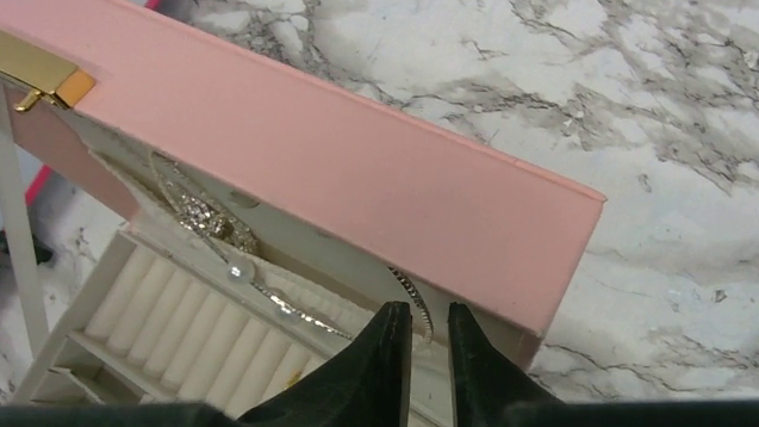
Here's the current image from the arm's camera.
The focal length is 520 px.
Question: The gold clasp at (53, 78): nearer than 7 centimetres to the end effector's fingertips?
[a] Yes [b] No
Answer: b

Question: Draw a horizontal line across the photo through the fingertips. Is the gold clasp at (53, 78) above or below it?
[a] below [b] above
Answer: b

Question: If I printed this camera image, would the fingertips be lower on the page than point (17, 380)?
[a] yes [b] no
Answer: b

